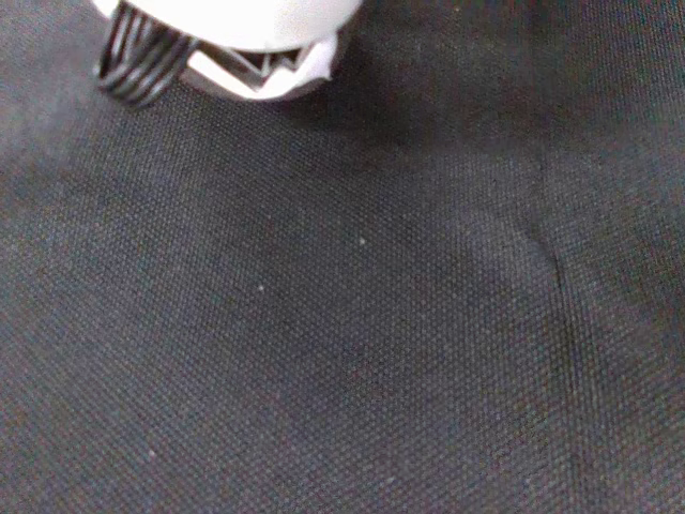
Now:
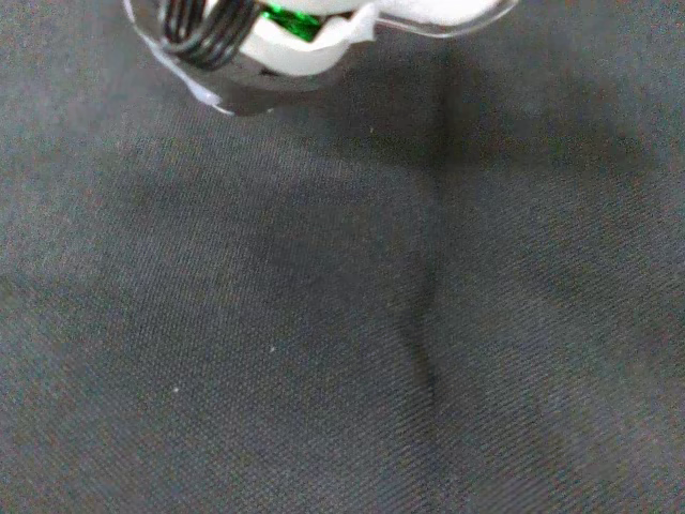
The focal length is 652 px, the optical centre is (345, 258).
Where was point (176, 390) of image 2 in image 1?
[257, 288]
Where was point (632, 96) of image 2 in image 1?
out of view
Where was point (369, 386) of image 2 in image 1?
[480, 279]
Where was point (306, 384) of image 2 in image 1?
[405, 280]
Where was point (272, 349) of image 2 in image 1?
[363, 242]
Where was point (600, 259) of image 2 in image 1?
out of view
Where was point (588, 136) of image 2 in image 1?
out of view
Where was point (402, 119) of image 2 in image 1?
out of view
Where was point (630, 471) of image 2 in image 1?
out of view
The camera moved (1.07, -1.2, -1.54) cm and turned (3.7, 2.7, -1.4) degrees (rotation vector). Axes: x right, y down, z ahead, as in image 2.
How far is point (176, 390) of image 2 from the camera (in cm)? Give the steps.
In image 1: (257, 288)
Lens distortion: small
Corrected for the turn = (257, 288) rotated by (-3.7, -2.7, 1.4) degrees = (224, 328)
Shift in y = 328 - 390 = -62 px
Pixels from centre = 328 - 258 = 70 px
Depth = (focal length * move down - pixels from centre * move ahead) / shift = (652 * (-1.2) - 70 * (-1.54)) / (-62) = (-782.4 - (-107.8)) / (-62) = -674.6 / (-62) = 10.9 cm
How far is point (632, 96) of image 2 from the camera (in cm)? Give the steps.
In image 1: out of view, so can't triangulate
Estimated depth ≈ 14.9 cm
